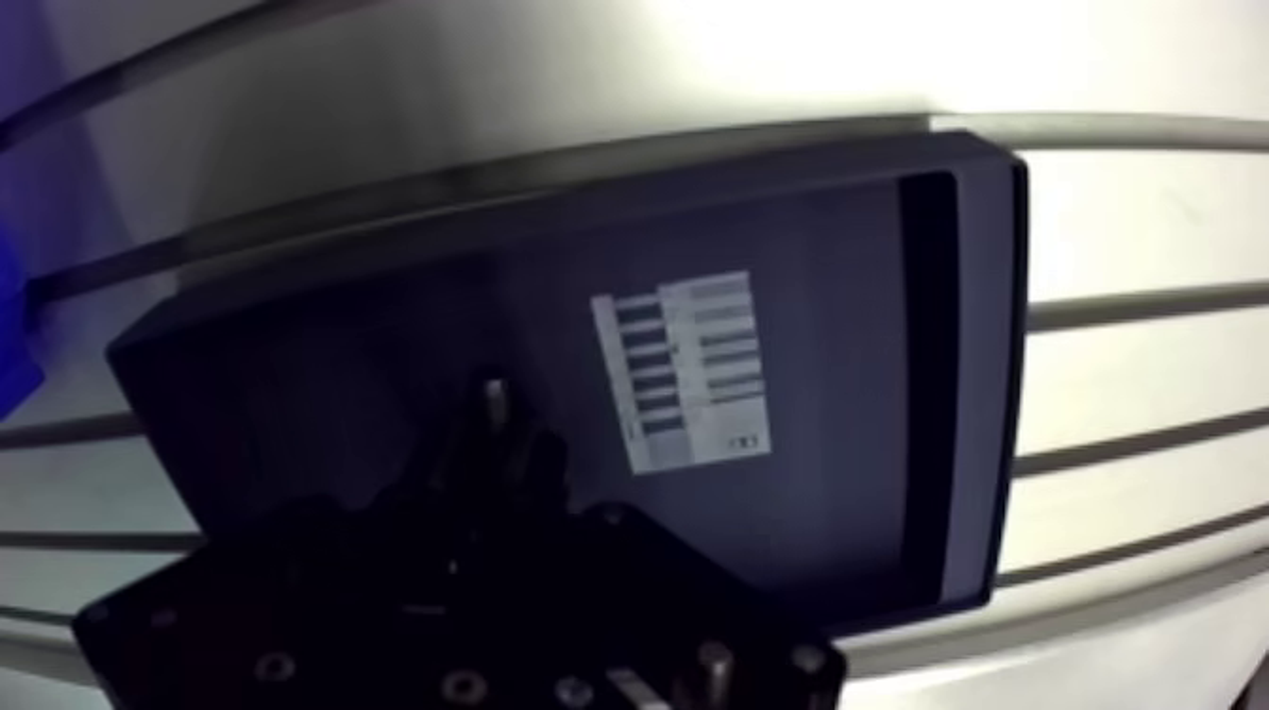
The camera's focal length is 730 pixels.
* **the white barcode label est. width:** 4 centimetres
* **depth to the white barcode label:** 17 centimetres
